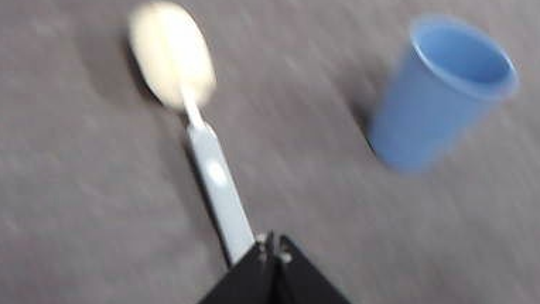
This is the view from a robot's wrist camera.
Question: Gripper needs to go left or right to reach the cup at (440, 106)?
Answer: right

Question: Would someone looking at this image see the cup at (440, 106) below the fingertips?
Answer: no

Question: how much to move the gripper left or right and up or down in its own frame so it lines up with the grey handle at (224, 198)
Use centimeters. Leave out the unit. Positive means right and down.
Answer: (-3.4, 12.0)

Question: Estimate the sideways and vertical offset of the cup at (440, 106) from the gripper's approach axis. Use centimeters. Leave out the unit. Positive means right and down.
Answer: (11.7, 7.5)

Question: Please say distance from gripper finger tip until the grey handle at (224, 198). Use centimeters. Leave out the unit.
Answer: 30.1

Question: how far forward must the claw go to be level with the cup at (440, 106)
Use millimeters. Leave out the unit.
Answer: 328

